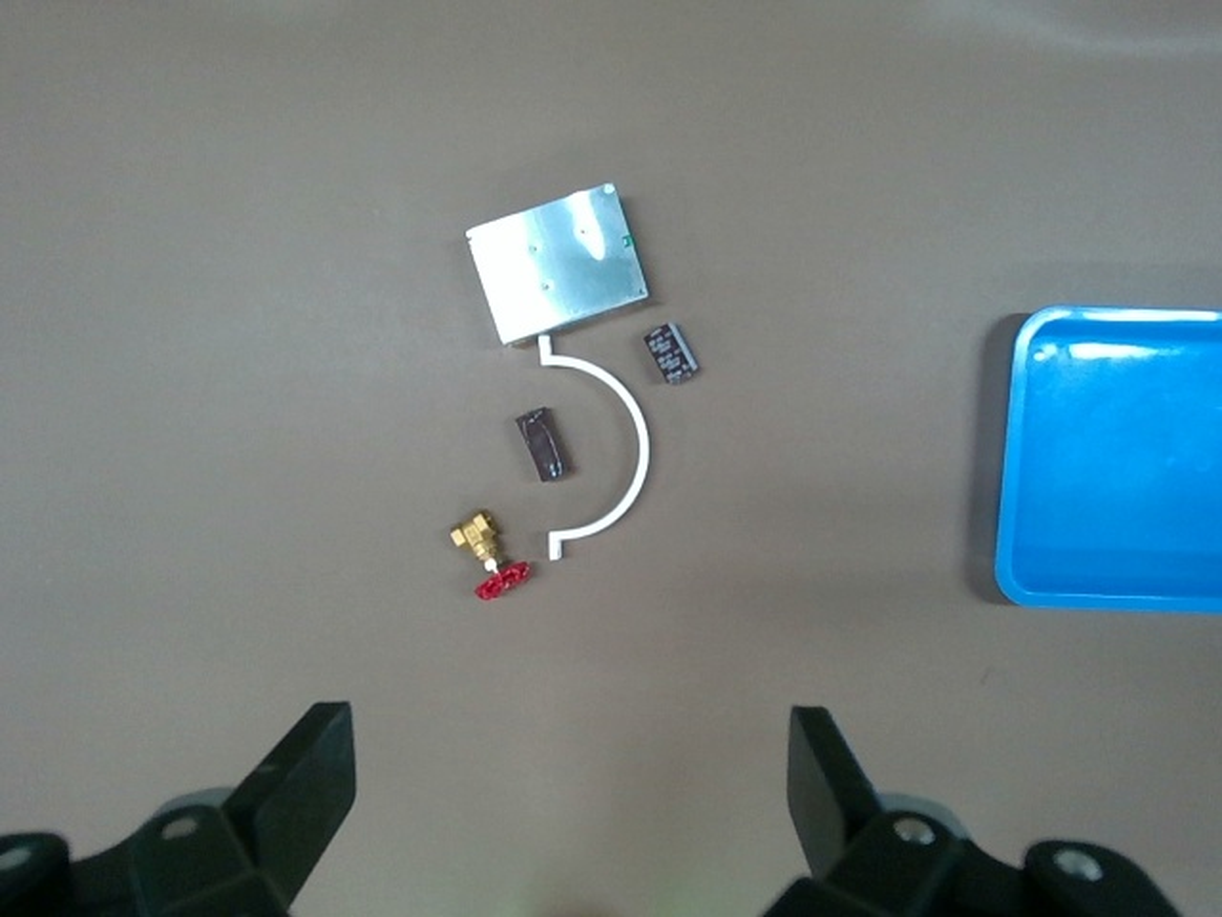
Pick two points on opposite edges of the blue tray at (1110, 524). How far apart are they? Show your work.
Physical size ≈ 26.0 cm
Opposite edges: (1107, 607), (1118, 309)
Size in pixels = √((1118 − 1107)² + (607 − 309)²) = 298 px
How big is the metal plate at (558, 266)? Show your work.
Physical size ≈ 12.9 cm
Opposite edges: (485, 288), (632, 239)
Size in pixels = √((632 − 485)² + (288 − 239)²) = 155 px
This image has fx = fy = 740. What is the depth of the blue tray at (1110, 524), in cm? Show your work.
Depth = focal length × physical size / size in pixels = 740 × 26.0 / 298 = 64.6 cm
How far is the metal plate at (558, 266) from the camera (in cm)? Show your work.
Depth = focal length × physical size / size in pixels = 740 × 12.9 / 155 = 61.6 cm
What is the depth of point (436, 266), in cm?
65.6
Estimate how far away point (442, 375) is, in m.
0.67
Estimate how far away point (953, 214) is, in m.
0.65
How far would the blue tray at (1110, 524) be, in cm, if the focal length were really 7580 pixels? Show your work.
Depth = focal length × physical size / size in pixels = 7580 × 26.0 / 298 = 661.3 cm
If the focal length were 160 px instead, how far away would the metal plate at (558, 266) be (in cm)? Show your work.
Depth = focal length × physical size / size in pixels = 160 × 12.9 / 155 = 13.3 cm
